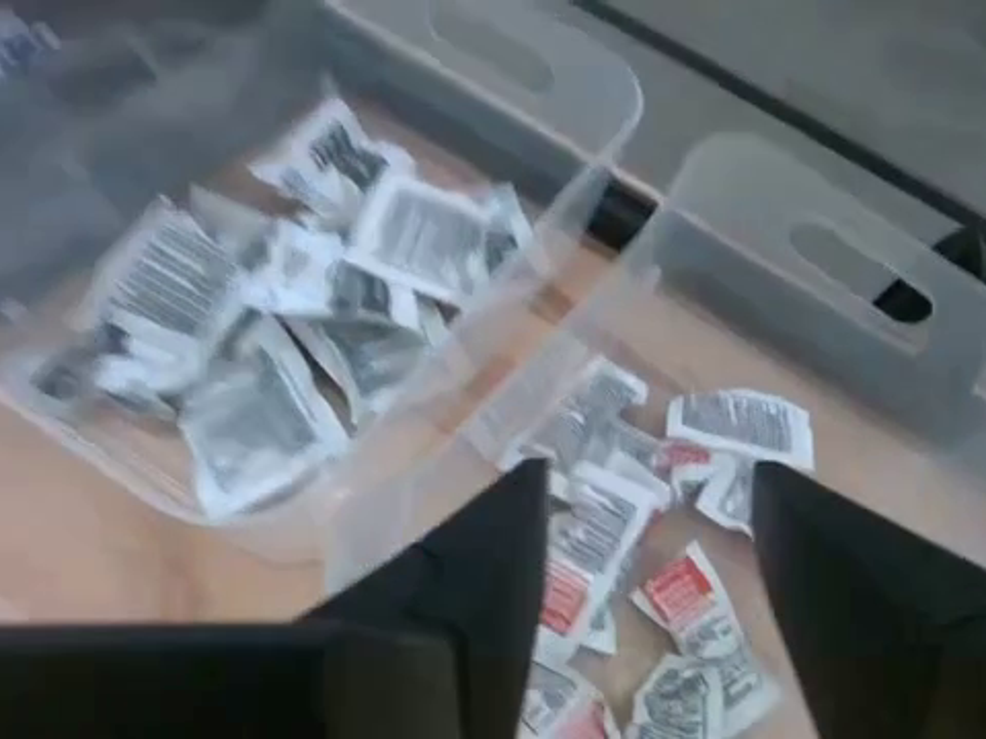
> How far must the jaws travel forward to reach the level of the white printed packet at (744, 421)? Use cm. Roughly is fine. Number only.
14
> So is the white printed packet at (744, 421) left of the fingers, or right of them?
right
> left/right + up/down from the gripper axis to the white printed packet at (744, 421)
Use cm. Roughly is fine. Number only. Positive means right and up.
5, -5
